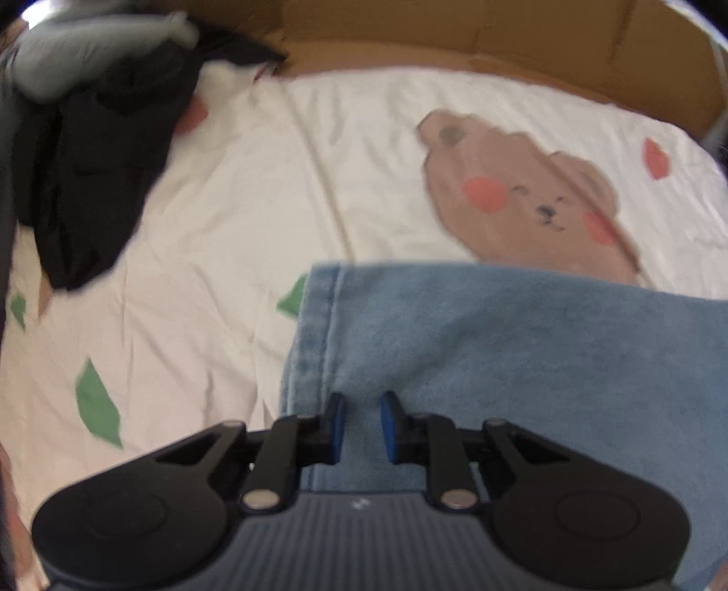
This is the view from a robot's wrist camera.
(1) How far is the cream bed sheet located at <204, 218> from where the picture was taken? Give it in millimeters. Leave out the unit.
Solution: 245
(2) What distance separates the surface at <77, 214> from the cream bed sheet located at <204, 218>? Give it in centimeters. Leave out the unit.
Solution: 13.8
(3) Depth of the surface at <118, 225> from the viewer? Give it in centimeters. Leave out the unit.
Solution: 23.3
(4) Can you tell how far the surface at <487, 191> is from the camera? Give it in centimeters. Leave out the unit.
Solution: 24.9
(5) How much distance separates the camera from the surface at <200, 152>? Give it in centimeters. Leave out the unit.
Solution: 25.8
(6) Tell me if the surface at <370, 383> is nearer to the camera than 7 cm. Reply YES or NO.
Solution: NO
